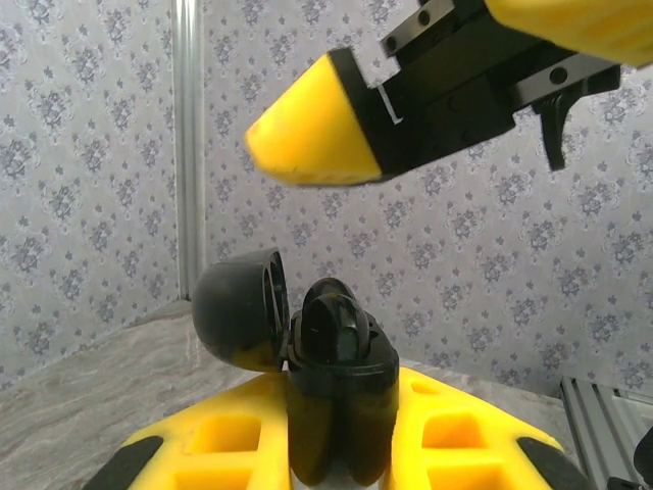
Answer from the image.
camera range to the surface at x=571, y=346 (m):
0.637
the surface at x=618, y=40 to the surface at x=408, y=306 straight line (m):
0.664
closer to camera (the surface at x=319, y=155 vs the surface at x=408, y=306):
surface at x=319, y=155
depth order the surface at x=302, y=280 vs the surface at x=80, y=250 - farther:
surface at x=302, y=280
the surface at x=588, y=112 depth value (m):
0.560
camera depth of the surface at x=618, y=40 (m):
0.079
